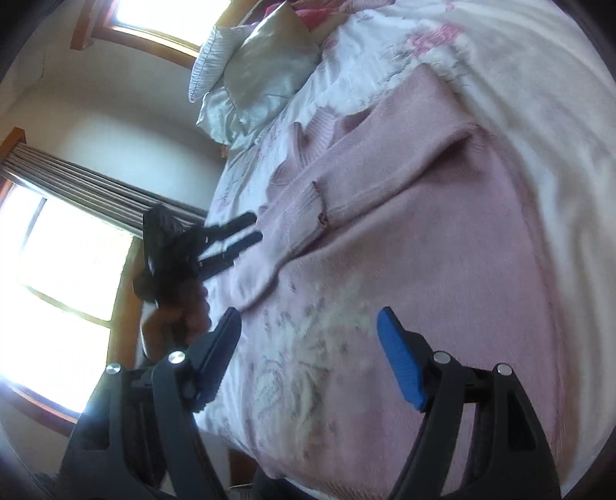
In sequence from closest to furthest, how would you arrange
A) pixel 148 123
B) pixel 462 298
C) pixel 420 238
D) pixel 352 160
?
pixel 462 298, pixel 420 238, pixel 352 160, pixel 148 123

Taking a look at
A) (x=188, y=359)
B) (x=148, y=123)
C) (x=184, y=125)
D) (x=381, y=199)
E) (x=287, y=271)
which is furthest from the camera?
(x=184, y=125)

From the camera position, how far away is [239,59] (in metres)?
0.705

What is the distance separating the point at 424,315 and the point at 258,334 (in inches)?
11.01

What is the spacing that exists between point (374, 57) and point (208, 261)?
50.5cm

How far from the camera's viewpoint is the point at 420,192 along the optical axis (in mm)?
205

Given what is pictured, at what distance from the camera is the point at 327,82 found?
521mm

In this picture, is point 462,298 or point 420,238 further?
point 420,238

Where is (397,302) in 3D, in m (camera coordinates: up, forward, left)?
(-0.044, 0.194, -0.076)

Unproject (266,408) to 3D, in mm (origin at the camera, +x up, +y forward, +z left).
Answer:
(-231, 288, 64)

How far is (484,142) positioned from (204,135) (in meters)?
2.442

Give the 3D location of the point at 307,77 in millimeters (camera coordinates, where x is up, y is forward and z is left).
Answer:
(626, 679, 10)

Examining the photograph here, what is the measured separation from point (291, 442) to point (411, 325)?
0.223 meters

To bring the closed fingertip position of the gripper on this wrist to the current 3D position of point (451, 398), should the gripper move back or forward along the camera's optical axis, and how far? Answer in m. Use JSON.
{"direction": "back", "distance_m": 0.077}

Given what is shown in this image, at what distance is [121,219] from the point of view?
1119mm

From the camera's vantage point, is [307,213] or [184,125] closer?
[307,213]

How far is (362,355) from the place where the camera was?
0.203 metres

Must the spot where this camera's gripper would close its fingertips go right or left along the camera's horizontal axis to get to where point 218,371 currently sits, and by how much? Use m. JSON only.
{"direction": "left", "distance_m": 0.037}

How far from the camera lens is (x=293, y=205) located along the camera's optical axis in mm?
376

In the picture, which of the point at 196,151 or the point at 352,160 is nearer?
the point at 352,160

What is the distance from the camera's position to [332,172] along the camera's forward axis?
12.79 inches

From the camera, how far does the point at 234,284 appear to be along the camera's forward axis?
1.615 feet

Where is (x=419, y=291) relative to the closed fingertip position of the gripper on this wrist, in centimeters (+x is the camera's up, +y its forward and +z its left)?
(0.3, 5.1, -9.0)

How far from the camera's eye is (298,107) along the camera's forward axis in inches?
23.31

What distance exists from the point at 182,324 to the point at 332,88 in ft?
1.740

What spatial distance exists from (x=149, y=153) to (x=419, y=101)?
2051 millimetres

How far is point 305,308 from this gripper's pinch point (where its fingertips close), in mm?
166
